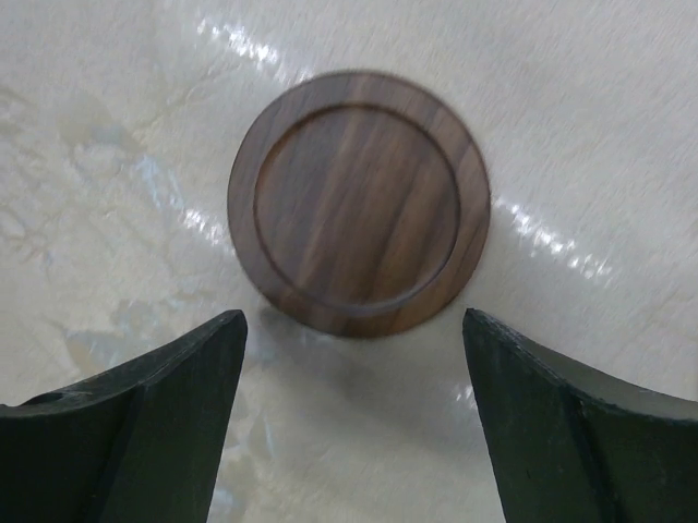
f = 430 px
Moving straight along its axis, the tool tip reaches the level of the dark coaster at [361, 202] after 30 millimetres.
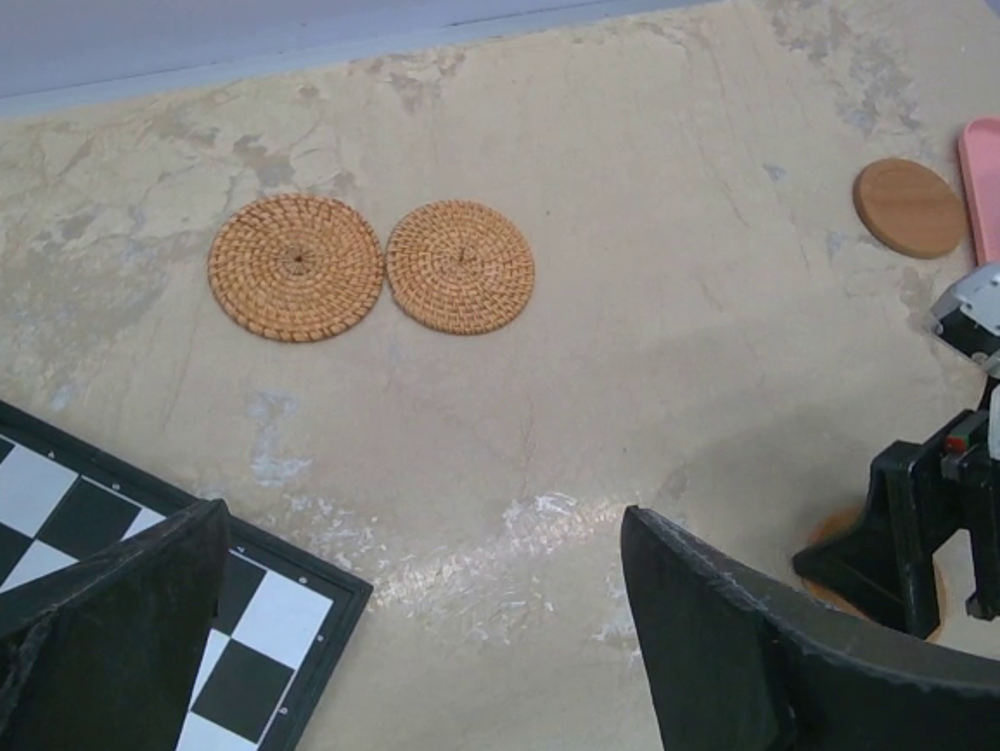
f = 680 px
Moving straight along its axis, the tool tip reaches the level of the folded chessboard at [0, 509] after 101 millimetres.
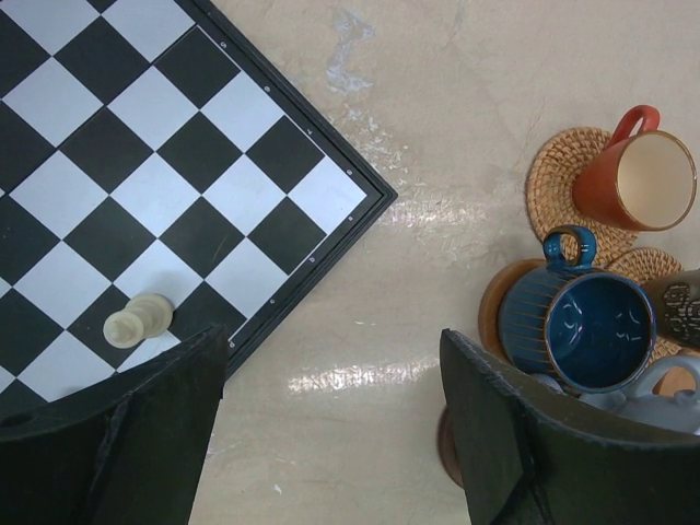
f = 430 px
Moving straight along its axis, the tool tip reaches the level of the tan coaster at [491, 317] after 94 millimetres.
